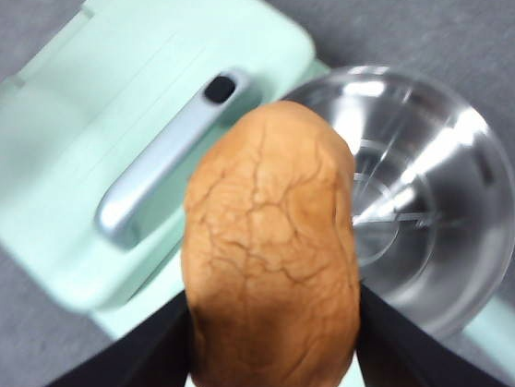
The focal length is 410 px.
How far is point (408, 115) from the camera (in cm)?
25.0
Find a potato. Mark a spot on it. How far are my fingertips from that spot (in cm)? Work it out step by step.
Where the fingertips would meet: at (275, 299), depth ≈ 12.3 cm
Potato: at (271, 283), depth ≈ 9.7 cm
Forward = object depth − fingertip depth = 9.7 − 12.3 = -2.6 cm
Right of the fingertips ≈ -0.1 cm
Down from the fingertips ≈ -1.0 cm
Total distance = √(forward² + right² + down²) = √((-2.6)² + (-0.1)² + (-1.0)²) = 2.8 cm
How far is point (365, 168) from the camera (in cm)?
28.1
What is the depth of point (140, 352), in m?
0.084
